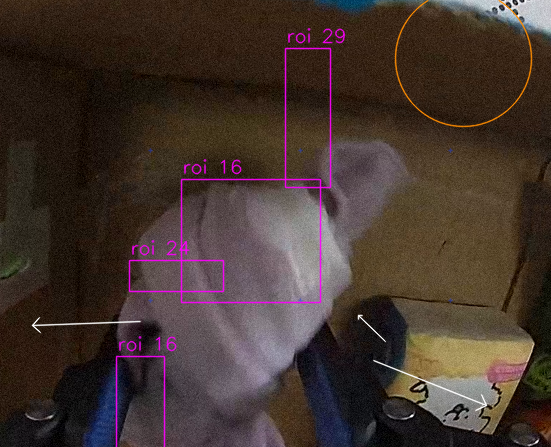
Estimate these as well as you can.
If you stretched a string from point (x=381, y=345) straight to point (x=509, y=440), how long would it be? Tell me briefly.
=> Estimated: 10.4 centimetres.
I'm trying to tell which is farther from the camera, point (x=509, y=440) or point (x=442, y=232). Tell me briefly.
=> The more distant is point (x=442, y=232).
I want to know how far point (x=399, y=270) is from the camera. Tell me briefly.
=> Looks like 18.4 centimetres.
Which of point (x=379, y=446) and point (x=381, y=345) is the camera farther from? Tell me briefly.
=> It would be point (x=381, y=345).
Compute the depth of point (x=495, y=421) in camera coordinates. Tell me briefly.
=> That's 15.9 centimetres.
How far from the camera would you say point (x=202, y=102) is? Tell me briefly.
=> Looks like 16.0 centimetres.
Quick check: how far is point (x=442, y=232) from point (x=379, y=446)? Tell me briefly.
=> Estimated: 12.7 centimetres.
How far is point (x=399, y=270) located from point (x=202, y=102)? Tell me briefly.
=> Just about 10.8 centimetres.
